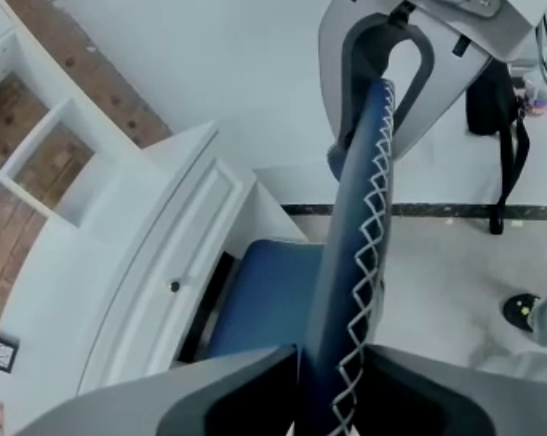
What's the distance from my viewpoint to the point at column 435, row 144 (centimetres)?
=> 60.9 cm
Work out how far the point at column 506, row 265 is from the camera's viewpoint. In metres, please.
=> 0.603 m
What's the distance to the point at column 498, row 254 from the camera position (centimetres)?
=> 63.9 cm
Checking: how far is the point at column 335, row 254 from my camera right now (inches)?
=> 4.3 in
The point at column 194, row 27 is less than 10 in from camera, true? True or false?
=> false
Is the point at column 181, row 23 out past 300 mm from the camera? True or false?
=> true
